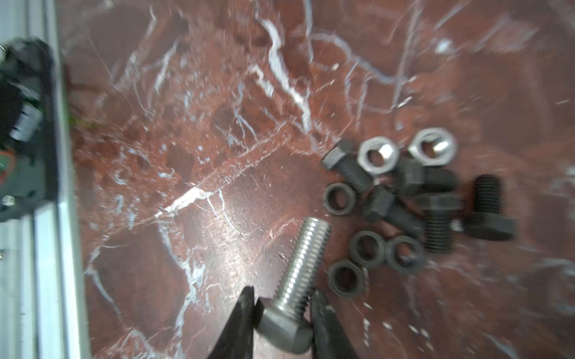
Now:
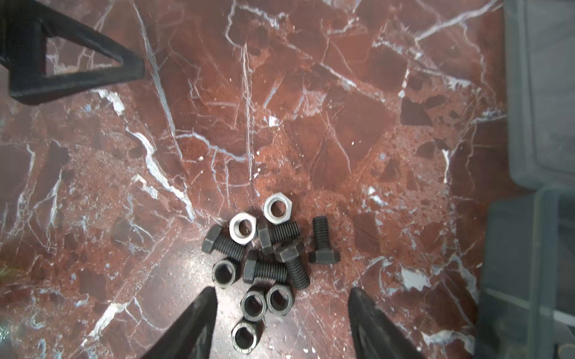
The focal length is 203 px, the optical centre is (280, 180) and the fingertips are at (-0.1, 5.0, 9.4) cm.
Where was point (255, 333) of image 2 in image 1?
[362, 280]
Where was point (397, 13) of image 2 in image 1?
out of view
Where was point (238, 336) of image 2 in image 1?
[339, 274]
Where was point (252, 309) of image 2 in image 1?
[363, 252]
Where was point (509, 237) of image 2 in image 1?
out of view
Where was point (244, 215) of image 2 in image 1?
[383, 141]
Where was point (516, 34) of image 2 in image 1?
out of view
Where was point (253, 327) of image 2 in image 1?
[360, 272]
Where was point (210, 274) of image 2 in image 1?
[319, 194]
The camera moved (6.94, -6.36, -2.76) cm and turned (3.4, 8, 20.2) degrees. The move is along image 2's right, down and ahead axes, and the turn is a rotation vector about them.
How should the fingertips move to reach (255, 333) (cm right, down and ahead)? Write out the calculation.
Match in image 1: (362, 280)
Lens distortion: small
Without the rotation = (362, 280) rotated by (-3.4, -8, -20.2) degrees = (363, 260)
Parallax in x = 363 - 255 = 108 px
Pixels from centre = 363 - 280 = 83 px
Depth = (focal length · move right - pixels from centre · move ahead) / parallax = (203 · 6.94 - 83 · (-2.76)) / 108 = (1408.82 - (-229.08)) / 108 = 1637.9 / 108 = 15.2 cm
Right of the camera ≈ -1.8 cm
Down from the camera ≈ 10.8 cm
Offset = (right, down, depth) - fingertips = (-1.8, 10.8, 15.2) - (-0.1, 5.0, 9.4) = (-1.7, 5.8, 5.8) cm
Between the fingers? no
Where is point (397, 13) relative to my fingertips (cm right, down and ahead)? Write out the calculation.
Match in image 1: out of view, so can't triangulate
Depth ≈ 20.0 cm
Right of the camera ≈ 11.6 cm
Down from the camera ≈ -15.5 cm
Offset = (right, down, depth) - fingertips = (11.6, -15.5, 20.0) - (-0.1, 5.0, 9.4) = (11.7, -20.5, 10.6) cm
Between the fingers? no
